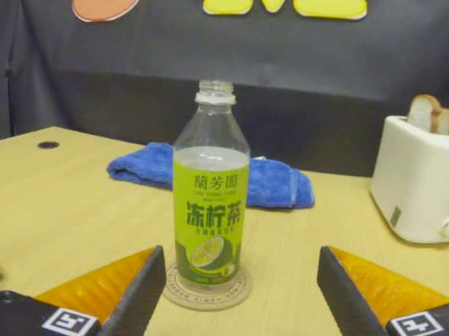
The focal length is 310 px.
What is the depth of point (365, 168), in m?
0.596
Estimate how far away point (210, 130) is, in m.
0.206
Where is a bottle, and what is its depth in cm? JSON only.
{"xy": [209, 146], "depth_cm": 20.2}
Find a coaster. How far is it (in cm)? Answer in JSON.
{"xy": [196, 299], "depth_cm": 22.0}
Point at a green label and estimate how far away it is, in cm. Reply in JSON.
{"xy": [209, 191], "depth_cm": 19.9}
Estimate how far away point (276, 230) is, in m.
0.354
